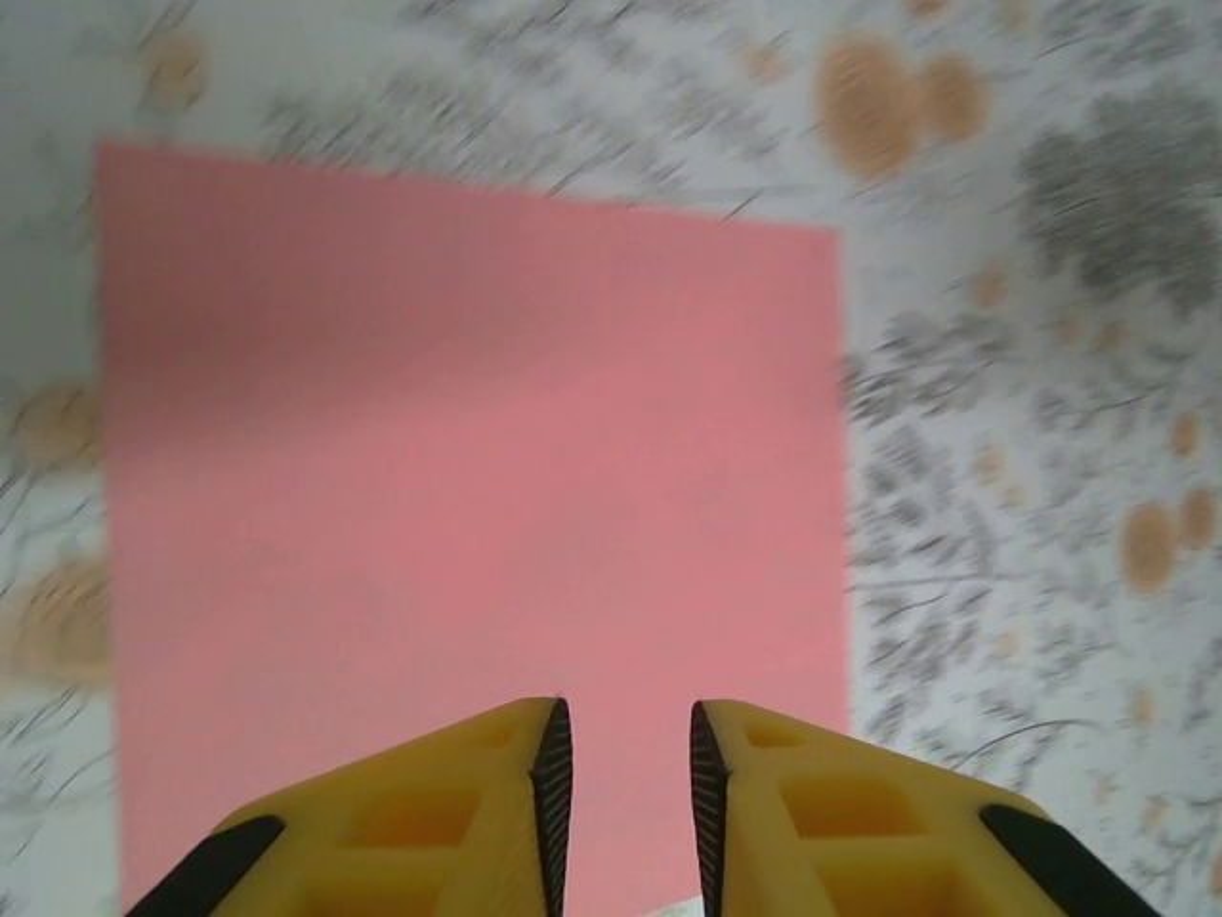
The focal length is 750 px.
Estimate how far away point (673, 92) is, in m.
0.21
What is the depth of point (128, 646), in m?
0.15
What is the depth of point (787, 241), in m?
0.23
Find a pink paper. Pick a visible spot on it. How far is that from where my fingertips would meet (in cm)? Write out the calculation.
Where the fingertips would meet: at (631, 732), depth ~ 9.4 cm
Pink paper: at (461, 449), depth ~ 18.2 cm
Forward = object depth - fingertip depth = 18.2 - 9.4 = 8.8 cm
Right of the fingertips ~ -4.0 cm
Down from the fingertips ~ -3.7 cm
Distance = sqrt(forward**2 + right**2 + down**2) = sqrt(8.8**2 + (-4.0)**2 + (-3.7)**2) = 10.4 cm
